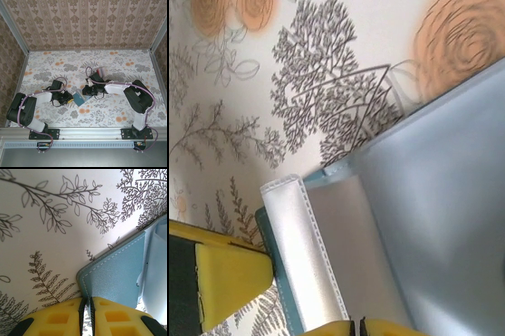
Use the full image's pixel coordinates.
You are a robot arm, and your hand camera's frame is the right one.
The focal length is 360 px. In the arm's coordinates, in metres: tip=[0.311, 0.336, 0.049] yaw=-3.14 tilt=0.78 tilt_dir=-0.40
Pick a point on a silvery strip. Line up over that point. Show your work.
Silvery strip: pixel (301, 255)
Where the gripper would land: (417, 299)
Offset right in the picture ~ -0.037 m
Offset up in the picture ~ 0.011 m
Picture right, in the arm's axes = (cos(yaw), sin(yaw)) = (cos(-3.14), sin(-3.14)) = (-1.000, -0.002)
Picture up, in the arm's axes = (-sin(yaw), cos(yaw)) = (0.002, -1.000)
Move = offset right * picture right + offset up * picture up = -0.037 * (-1.000, -0.002) + 0.011 * (0.002, -1.000) = (0.037, -0.011) m
New position = tip + move = (0.311, 0.336) + (0.037, -0.011) = (0.348, 0.325) m
Distance to move = sqrt(0.037**2 + (-0.011)**2) = 0.039 m
Lined up already (within 0.02 m)? 0.039 >= 0.02, so no
